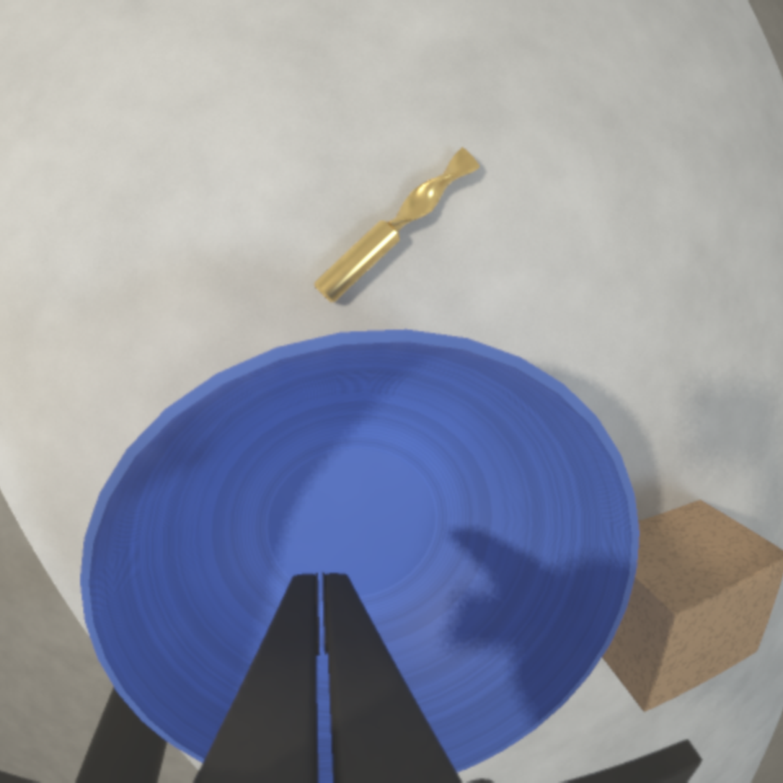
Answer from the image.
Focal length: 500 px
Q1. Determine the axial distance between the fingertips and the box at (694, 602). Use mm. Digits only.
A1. 14

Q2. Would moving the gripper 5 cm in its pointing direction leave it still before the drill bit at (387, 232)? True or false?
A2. True.

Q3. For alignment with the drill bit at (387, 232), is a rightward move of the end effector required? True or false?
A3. True.

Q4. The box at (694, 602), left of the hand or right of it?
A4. right

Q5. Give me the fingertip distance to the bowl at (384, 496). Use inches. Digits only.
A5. 3.4

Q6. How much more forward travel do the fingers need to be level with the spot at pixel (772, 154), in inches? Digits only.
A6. 3.8

